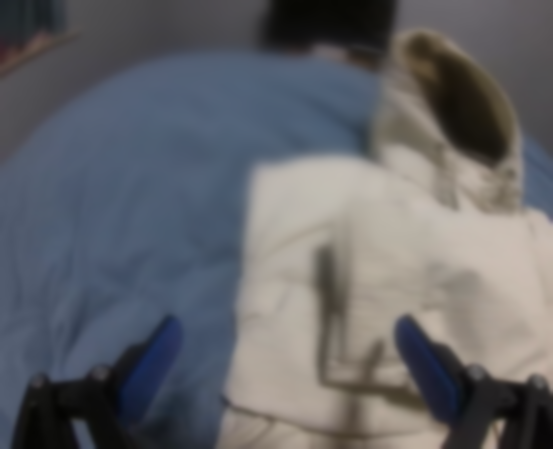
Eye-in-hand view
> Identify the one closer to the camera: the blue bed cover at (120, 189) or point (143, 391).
point (143, 391)
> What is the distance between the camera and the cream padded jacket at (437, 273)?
5.2 inches
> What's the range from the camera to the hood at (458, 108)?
13.0 inches
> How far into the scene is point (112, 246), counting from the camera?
9.2 inches
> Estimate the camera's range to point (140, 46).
55.9 inches
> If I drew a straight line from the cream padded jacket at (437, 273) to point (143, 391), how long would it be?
6.2 inches
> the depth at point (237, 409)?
5.1 inches
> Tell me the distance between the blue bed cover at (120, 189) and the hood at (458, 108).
20.6 inches
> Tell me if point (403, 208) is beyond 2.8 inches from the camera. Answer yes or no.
yes
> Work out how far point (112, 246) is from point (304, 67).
27.1 inches
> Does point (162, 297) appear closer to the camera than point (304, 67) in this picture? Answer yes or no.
yes
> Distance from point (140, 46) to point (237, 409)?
86.4 inches
